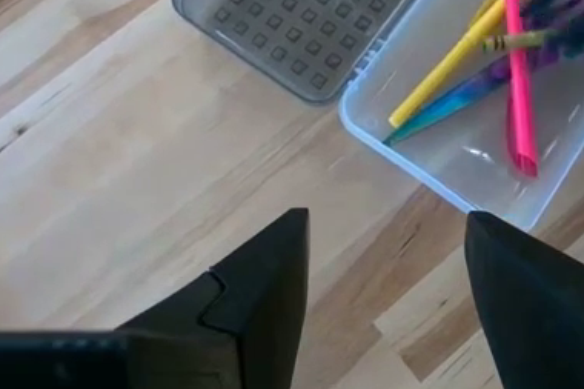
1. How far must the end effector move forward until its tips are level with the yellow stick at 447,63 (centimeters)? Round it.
22 centimetres from the fingertips.
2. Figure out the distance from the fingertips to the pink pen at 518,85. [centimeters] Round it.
23 centimetres in a straight line.
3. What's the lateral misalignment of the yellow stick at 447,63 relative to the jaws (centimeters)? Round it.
Probably 5 centimetres to the right.
